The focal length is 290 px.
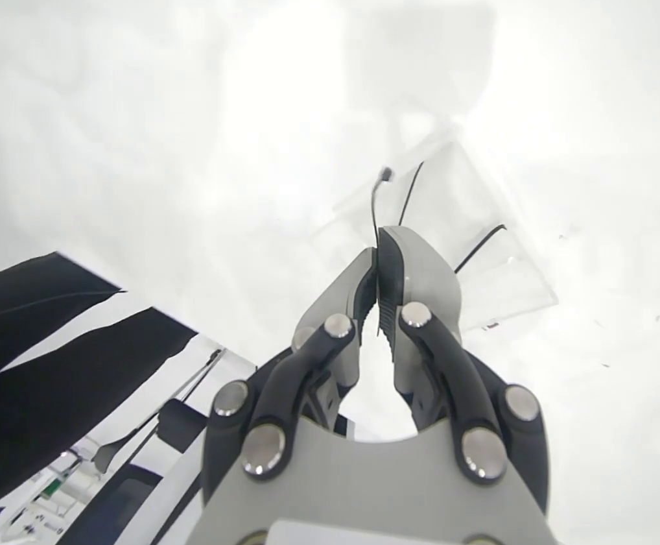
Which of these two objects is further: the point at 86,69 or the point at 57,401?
the point at 57,401

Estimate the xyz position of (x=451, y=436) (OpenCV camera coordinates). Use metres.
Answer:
(0.027, 0.035, 0.062)

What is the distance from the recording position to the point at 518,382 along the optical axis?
0.20 meters

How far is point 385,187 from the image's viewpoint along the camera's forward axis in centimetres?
16.2

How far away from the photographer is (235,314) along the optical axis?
29.3cm

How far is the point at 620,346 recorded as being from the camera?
0.16 meters

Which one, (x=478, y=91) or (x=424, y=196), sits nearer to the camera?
(x=478, y=91)

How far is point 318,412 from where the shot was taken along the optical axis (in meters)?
0.08

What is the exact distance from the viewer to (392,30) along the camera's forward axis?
0.12 m

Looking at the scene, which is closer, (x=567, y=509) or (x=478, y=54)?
(x=478, y=54)

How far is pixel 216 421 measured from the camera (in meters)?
0.08

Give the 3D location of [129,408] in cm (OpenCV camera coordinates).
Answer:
(-150.8, 102.7, 265.4)

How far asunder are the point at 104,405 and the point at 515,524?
77.8 centimetres

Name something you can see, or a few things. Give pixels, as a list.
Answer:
- black zip tie [375,202]
- clear plastic tray [493,263]

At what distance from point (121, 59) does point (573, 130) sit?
0.26 metres

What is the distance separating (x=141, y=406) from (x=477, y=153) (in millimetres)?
2978

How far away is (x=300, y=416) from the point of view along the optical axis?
0.236 feet

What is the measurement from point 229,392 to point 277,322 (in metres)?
0.20
